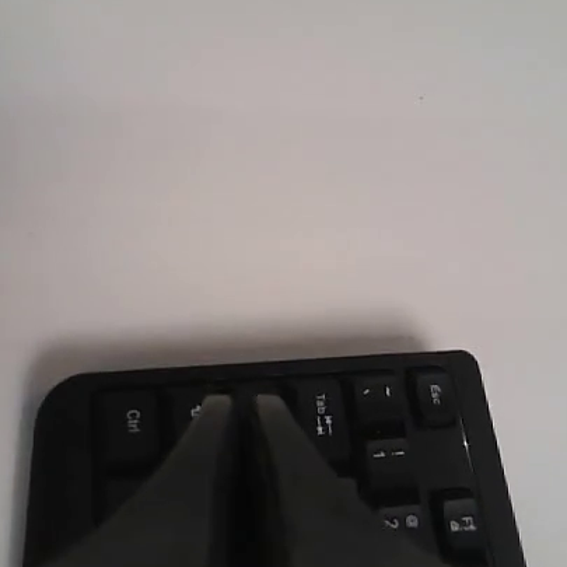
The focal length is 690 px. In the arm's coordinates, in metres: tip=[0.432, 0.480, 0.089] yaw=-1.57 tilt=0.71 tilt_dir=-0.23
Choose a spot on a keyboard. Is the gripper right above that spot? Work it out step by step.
Keyboard: at (401, 426)
Where the gripper would land: (171, 501)
Error right in the image ≈ 0.067 m
Error up in the image ≈ 0.023 m
Image right, in the arm's axes = (cos(yaw), sin(yaw)) = (cos(-1.57), sin(-1.57)) = (0.001, -1.000)
Image up, in the arm's axes = (-sin(yaw), cos(yaw)) = (1.000, 0.001)
Move = error right × image right + error up × image up = 0.067 × (0.001, -1.000) + 0.023 × (1.000, 0.001) = (0.023, -0.067) m
New position = tip + move = (0.432, 0.480) + (0.023, -0.067) = (0.455, 0.413) m
Distance to move = √(0.023² + (-0.067)²) = 0.071 m
Lined up (within 0.02 m)? 0.071 ≥ 0.02, so no
